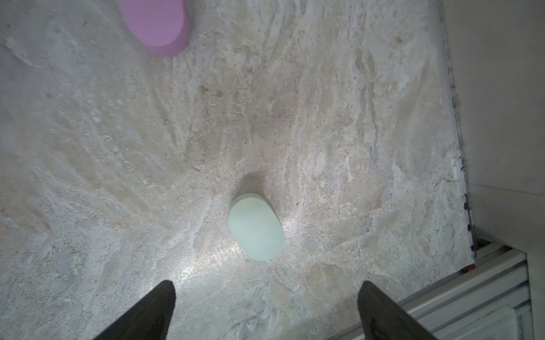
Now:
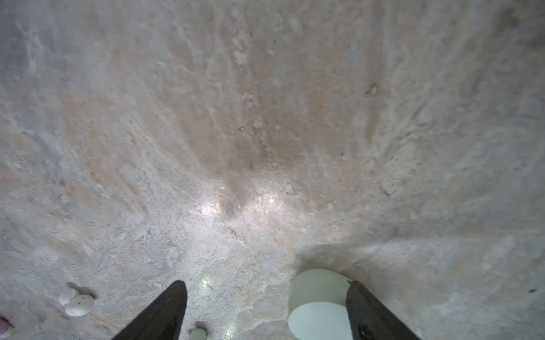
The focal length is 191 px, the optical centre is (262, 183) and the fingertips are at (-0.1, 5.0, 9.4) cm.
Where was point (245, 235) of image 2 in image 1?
[129, 223]
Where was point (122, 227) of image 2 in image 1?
[29, 251]
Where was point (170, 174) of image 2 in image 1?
[66, 194]
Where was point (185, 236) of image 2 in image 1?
[84, 239]
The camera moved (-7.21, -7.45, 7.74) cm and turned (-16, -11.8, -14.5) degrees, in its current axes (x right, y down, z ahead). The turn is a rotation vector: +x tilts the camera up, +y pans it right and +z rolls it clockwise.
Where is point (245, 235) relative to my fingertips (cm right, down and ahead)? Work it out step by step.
In image 1: (129, 223)
Lens distortion: small
Without the rotation = (129, 223) rotated by (16, 11.8, 14.5) degrees = (182, 142)
Parallax in y = 142 − 235 = -93 px
Pixels from centre = 142 − 183 = -41 px
Depth = (focal length × move down − pixels from centre × move ahead) ÷ parallax = (191 × (-7.45) − (-41) × 7.74) ÷ (-93) = (-1422.95 − (-317.34)) ÷ (-93) = -1105.61 ÷ (-93) = 11.9 cm
Right of the camera ≈ -1.0 cm
Down from the camera ≈ 3.0 cm
From the fingertips = (right, down, depth) − fingertips = (-1.0, 3.0, 11.9) − (-0.1, 5.0, 9.4) = (-0.9, -2.0, 2.5) cm
If I closed now, would that point be between the fingertips? no
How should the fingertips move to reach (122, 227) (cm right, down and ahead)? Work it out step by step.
In image 1: (29, 251)
Lens distortion: small
Without the rotation = (29, 251) rotated by (16, 11.8, 14.5) degrees = (109, 145)
Parallax in y = 145 − 227 = -82 px
Pixels from centre = 145 − 183 = -38 px
Depth = (focal length × move down − pixels from centre × move ahead) ÷ parallax = (191 × (-7.45) − (-38) × 7.74) ÷ (-82) = (-1422.95 − (-294.12)) ÷ (-82) = -1128.83 ÷ (-82) = 13.8 cm
Right of the camera ≈ -10.1 cm
Down from the camera ≈ 3.0 cm
From the fingertips = (right, down, depth) − fingertips = (-10.1, 3.0, 13.8) − (-0.1, 5.0, 9.4) = (-10.0, -2.0, 4.4) cm
If I closed now, would that point be between the fingertips? no
